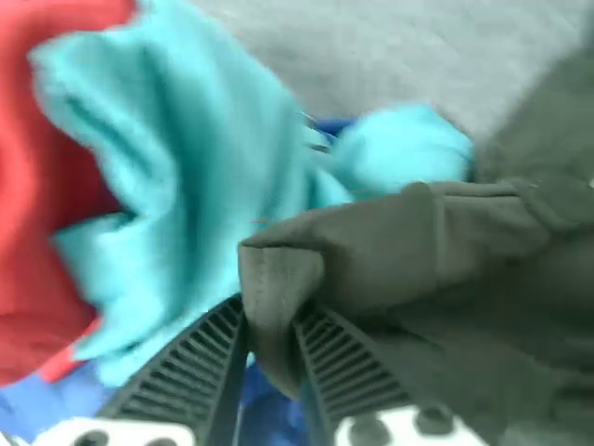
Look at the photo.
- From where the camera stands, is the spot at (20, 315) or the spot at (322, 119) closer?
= spot at (20, 315)
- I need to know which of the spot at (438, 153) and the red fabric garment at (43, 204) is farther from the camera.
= spot at (438, 153)
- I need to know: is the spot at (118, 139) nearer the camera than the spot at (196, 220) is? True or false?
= True.
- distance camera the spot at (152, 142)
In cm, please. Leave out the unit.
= 11.7
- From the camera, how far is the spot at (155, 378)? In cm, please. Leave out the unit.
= 9.0
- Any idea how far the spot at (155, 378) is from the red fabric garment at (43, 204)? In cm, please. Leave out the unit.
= 6.1
